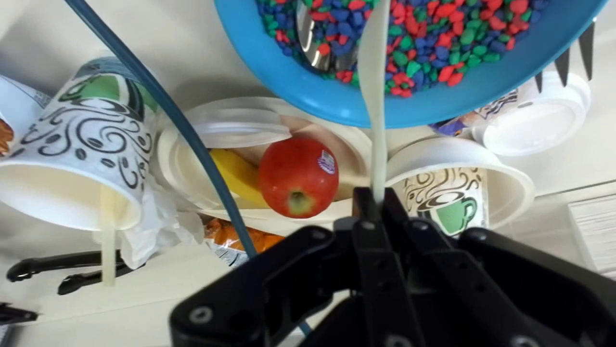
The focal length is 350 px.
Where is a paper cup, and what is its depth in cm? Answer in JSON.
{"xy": [84, 147], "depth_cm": 21.0}
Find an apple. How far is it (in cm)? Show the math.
Pixel: (298, 166)
Edges: (298, 137), (298, 218)
Apparent size = 218 - 137 = 81 px
Real size: about 7.3 cm
Distance from the camera = focal length * real size / apparent size = 350 * 7.3 / 81 = 31.5 cm
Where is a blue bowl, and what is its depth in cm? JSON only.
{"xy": [328, 99], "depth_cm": 22.4}
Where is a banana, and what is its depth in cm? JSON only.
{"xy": [238, 171], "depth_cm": 34.8}
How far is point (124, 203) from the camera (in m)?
0.24
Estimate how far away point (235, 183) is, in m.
0.35
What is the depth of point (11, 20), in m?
0.25
